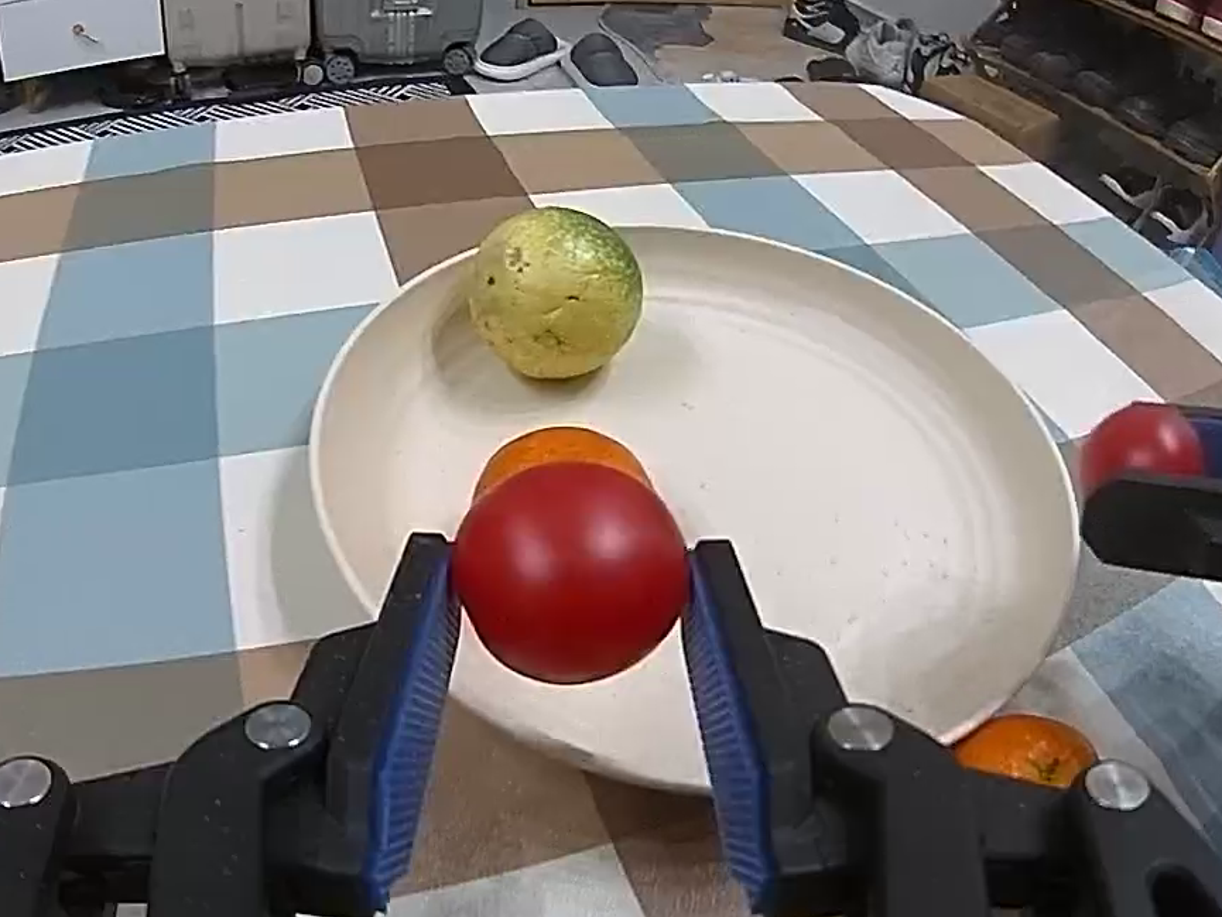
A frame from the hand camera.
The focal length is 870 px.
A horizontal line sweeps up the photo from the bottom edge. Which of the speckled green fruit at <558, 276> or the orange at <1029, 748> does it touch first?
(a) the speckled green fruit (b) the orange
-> b
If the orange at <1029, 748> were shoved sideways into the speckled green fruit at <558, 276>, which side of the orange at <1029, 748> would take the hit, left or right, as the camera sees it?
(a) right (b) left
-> b
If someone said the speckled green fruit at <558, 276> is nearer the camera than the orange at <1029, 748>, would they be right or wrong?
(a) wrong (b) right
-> a
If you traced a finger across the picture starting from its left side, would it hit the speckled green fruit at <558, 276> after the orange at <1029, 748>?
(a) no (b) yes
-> a
